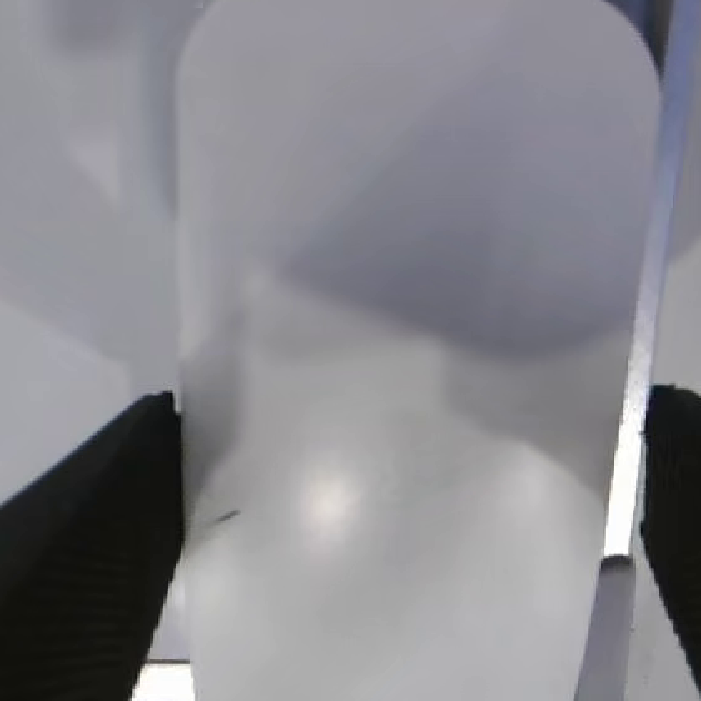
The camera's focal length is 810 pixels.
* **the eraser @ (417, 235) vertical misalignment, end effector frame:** 33 millimeters up
